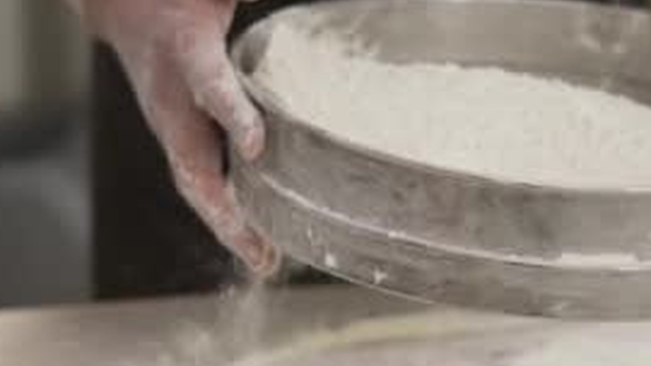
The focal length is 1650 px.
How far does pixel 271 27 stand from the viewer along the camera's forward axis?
1090 millimetres

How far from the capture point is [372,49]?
3.85 feet

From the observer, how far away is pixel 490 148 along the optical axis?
101 cm

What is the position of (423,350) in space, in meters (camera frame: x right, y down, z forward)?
(0.07, 0.13, 1.23)

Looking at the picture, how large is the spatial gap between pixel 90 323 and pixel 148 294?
0.95 feet

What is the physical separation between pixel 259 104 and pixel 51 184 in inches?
79.8

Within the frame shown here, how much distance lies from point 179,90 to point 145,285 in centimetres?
54

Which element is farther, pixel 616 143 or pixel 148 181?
pixel 148 181

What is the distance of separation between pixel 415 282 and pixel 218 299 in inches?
15.4

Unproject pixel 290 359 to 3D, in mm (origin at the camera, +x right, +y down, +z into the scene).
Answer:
(-26, 130, 1210)

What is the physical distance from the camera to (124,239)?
5.07ft

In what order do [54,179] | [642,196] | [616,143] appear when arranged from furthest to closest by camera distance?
[54,179], [616,143], [642,196]

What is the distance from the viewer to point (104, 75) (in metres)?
1.55

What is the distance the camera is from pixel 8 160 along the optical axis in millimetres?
2992

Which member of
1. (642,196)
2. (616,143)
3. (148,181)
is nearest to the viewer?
(642,196)

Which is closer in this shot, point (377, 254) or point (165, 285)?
point (377, 254)

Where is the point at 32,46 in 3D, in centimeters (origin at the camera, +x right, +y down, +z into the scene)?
(-52, -24, 293)

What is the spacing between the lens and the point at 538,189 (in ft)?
2.85

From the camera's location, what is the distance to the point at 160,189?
1.52m

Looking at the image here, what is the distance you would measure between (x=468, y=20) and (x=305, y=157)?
0.28 meters

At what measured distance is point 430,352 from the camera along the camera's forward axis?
1.23 meters

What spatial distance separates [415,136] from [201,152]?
134 millimetres
